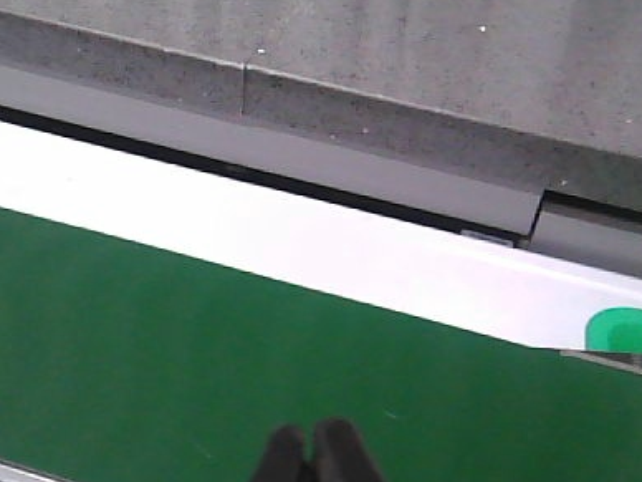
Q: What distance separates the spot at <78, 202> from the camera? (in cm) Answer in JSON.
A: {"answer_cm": 56.8}
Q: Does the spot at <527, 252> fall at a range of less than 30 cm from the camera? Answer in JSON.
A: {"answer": false}
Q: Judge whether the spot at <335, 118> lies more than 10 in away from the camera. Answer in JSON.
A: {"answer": true}
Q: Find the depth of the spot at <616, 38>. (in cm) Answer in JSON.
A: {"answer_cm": 68.8}
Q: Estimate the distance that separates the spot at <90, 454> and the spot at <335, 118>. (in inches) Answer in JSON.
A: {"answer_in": 12.2}
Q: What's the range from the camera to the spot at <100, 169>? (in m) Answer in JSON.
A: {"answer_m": 0.602}
